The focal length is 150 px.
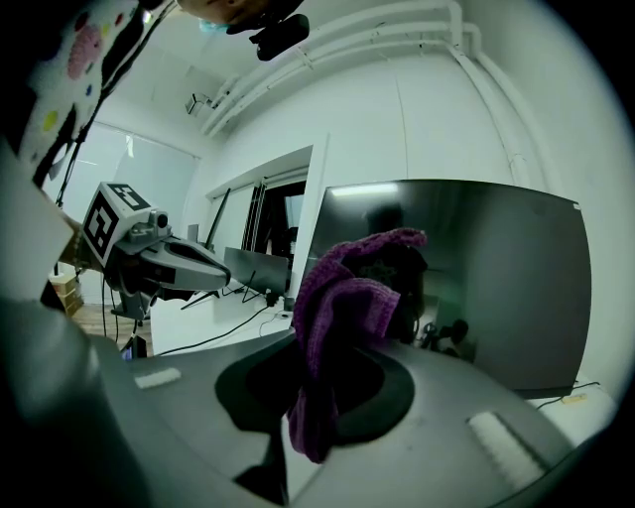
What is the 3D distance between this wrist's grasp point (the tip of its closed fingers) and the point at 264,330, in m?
0.48

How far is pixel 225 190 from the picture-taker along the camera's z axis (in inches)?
72.55

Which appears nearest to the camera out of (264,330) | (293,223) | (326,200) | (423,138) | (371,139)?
(326,200)

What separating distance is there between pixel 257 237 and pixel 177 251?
142.3 cm

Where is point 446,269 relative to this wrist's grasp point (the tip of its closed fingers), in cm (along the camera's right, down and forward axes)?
(21.0, -2.7, 8.6)

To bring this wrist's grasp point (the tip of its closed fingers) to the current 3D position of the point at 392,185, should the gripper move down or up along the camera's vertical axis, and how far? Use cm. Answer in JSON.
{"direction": "up", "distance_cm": 19.4}

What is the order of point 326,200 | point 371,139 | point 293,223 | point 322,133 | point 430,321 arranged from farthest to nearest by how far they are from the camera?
point 293,223 → point 322,133 → point 371,139 → point 326,200 → point 430,321

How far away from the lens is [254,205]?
59.36 inches

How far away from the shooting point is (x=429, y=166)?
1.805 feet

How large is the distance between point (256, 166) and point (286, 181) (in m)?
0.34

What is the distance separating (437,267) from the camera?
0.661 feet

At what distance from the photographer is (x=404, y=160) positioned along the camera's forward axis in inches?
24.15

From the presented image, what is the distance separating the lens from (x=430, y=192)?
23.3 cm

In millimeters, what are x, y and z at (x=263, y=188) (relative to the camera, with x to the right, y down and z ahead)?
(-574, -687, 1476)

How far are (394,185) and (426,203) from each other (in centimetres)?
7.7

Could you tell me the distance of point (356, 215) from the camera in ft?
1.00

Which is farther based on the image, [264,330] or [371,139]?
[371,139]

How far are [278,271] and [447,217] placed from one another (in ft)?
2.56

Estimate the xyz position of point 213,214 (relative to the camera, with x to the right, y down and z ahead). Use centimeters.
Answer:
(-162.8, -59.3, 205.5)

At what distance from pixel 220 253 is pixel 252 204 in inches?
31.17

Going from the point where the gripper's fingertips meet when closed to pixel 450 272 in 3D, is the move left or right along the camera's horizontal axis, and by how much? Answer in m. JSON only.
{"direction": "right", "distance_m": 0.215}

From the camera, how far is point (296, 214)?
1435mm

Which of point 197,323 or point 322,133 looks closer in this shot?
point 197,323

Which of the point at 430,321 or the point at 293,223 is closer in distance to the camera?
the point at 430,321

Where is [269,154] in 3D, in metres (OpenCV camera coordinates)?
(-0.440, -0.902, 1.201)

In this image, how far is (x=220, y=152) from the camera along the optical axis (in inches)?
82.97

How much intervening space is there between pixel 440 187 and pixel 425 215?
0.07m
